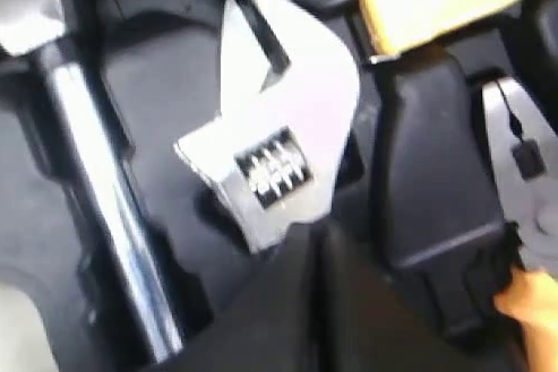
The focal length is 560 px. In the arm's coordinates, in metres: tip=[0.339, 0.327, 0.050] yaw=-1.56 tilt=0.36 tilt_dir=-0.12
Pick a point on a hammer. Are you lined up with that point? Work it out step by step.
Hammer: at (16, 7)
Going straight down, the gripper lands at: (302, 251)
Error right in the image: about -0.071 m
Error up in the image: about 0.060 m
Image right, in the arm's axes = (cos(yaw), sin(yaw)) = (cos(-1.56), sin(-1.56)) = (0.011, -1.000)
Image up, in the arm's axes = (-sin(yaw), cos(yaw)) = (1.000, 0.011)
Move = error right * image right + error up * image up = -0.071 * (0.011, -1.000) + 0.060 * (1.000, 0.011) = (0.059, 0.072) m
Target = tip + move = (0.339, 0.327) + (0.059, 0.072) = (0.398, 0.399) m
Length of the move = sqrt(0.059^2 + 0.072^2) = 0.093 m
Lined up (within 0.02 m)? 0.093 >= 0.02, so no
